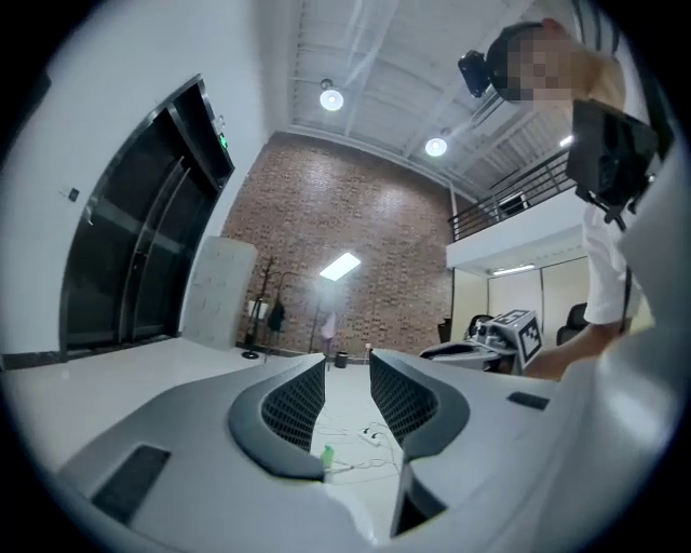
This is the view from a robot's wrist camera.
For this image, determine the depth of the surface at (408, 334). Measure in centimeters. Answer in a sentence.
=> Looking through the camera, the surface at (408, 334) is about 336.9 centimeters away.
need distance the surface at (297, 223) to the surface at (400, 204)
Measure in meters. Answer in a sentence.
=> Measured point to point, the surface at (297, 223) and the surface at (400, 204) are 2.605 meters apart.
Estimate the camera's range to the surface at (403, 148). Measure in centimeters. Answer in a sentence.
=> Along the camera's viewing axis, the surface at (403, 148) is 395.8 centimeters out.
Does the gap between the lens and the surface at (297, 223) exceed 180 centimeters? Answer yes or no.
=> yes
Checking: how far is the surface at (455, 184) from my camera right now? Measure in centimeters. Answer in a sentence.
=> The camera sees the surface at (455, 184) at a depth of 459.1 centimeters.
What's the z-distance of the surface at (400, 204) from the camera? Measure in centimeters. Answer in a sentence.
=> The distance from the camera to the surface at (400, 204) is 393.7 centimeters.
